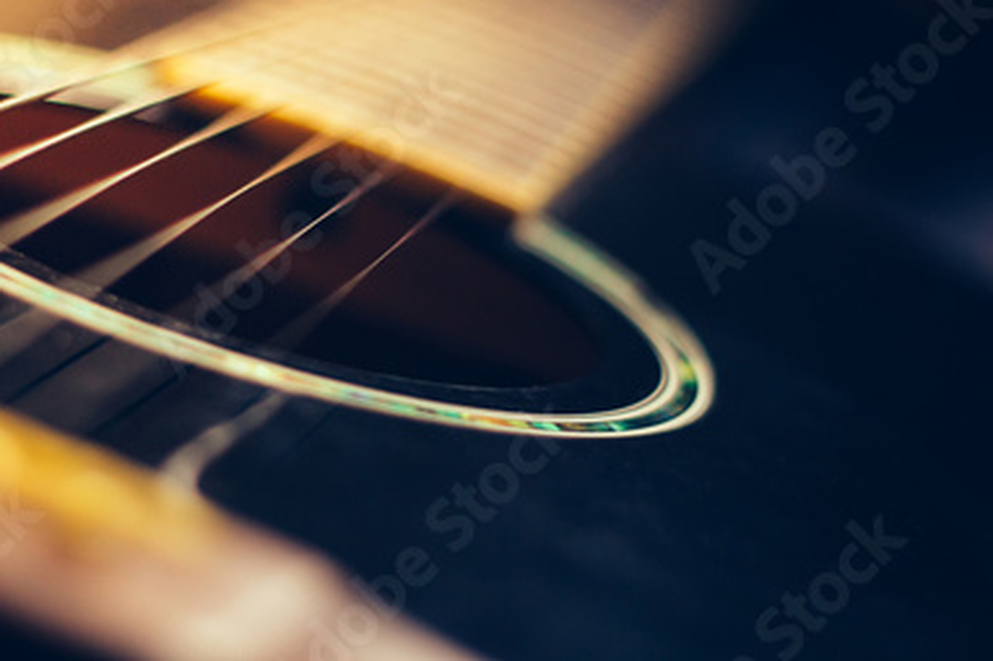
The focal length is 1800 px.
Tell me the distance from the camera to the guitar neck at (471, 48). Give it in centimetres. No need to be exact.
About 30 centimeters

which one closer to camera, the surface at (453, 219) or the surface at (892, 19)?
The surface at (453, 219)

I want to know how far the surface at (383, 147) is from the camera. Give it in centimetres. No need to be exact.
About 25 centimeters

